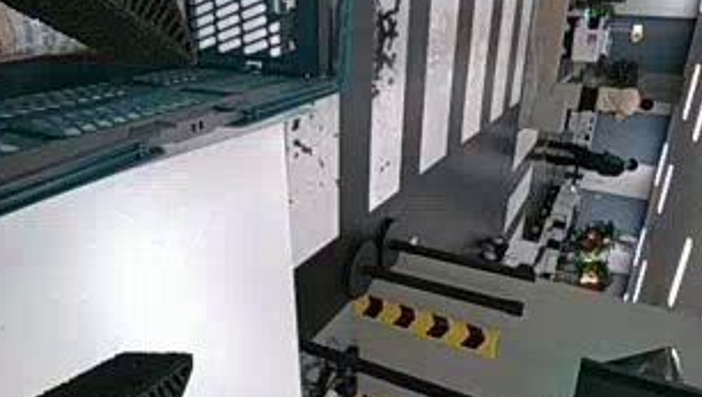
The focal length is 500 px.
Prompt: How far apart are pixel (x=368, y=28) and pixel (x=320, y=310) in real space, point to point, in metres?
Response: ~1.360 metres

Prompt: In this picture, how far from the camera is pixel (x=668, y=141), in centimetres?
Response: ~1237.6 centimetres

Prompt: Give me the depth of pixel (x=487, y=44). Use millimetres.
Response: ~4172 millimetres

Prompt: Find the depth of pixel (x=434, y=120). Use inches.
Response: ~131.9 inches

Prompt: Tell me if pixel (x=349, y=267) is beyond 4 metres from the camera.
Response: no

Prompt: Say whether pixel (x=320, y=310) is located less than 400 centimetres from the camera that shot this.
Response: yes

